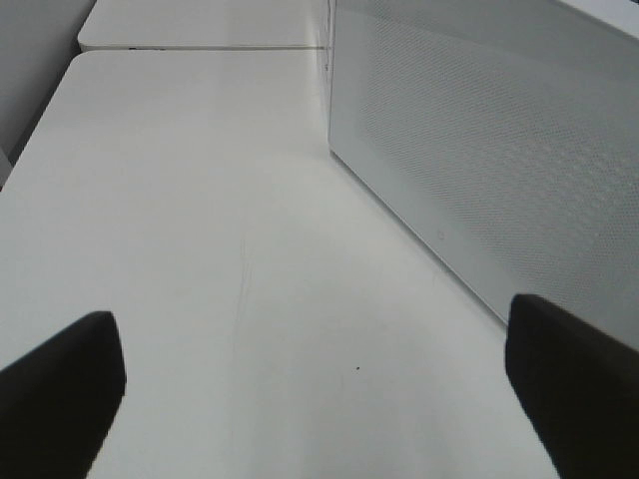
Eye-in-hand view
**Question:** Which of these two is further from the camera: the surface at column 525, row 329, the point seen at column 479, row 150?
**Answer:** The point seen at column 479, row 150, it's more distant.

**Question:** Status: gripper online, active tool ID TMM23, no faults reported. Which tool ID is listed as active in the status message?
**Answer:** The active tool ID is TMM23.

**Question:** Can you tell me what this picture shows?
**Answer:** A mostly bare, pale surface with a grey, finely textured panel standing at the upper right and two dark gripper fingers reaching in from the lower corners.

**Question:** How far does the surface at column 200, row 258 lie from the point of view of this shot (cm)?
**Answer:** Around 45.3 centimetres.

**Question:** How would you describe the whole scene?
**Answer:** The view looks over a smooth, whitish surface with faint marks and a small dark speck on it. A grey panel with a fine mesh-like texture runs diagonally along the right side, and a thin seam crosses the surface near the top. Two dark, blurry gripper fingers poke in from the left and right edges near the bottom.

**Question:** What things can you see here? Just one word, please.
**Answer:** Panel

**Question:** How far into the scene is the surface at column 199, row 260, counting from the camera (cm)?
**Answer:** The surface at column 199, row 260 sits about 45.1 centimetres away.

